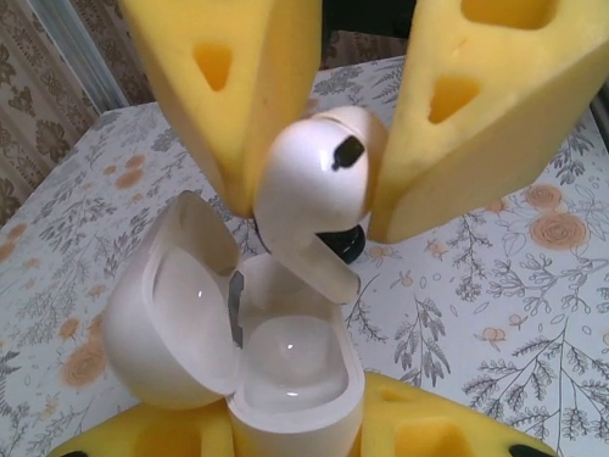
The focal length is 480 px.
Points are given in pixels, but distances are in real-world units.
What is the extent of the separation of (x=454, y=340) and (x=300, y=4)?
294mm

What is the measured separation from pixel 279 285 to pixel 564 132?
5.6 cm

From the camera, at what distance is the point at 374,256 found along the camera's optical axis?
401 millimetres

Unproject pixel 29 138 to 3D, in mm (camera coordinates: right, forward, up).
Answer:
(-415, 697, 136)

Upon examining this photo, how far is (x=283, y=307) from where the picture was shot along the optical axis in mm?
89

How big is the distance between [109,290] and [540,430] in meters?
0.384

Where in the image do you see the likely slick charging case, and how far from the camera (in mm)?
(289,383), 72 mm

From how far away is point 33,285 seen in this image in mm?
508

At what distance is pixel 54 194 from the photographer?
647mm

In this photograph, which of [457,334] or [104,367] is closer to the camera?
[457,334]

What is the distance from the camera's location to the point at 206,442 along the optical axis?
6.4 centimetres

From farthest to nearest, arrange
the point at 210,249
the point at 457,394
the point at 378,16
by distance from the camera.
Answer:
the point at 457,394
the point at 378,16
the point at 210,249

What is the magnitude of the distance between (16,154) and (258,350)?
2.412 ft

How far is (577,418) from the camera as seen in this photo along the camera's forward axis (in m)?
0.270

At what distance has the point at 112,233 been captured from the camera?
1.761 ft

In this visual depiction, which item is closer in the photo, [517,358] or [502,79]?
[502,79]

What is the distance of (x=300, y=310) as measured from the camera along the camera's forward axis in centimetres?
8.8

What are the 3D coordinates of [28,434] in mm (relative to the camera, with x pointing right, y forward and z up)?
(-218, 366, -163)
